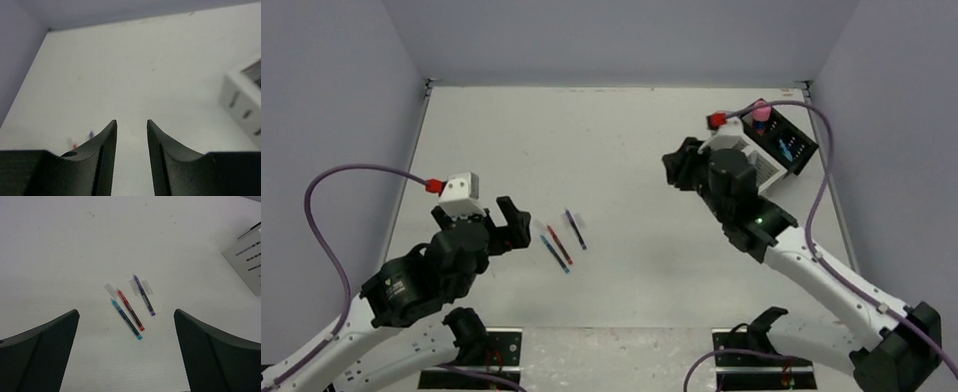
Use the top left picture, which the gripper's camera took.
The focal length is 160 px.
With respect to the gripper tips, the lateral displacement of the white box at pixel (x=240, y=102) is 176 millimetres right.
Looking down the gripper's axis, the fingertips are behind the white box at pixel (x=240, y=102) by 82 millimetres.
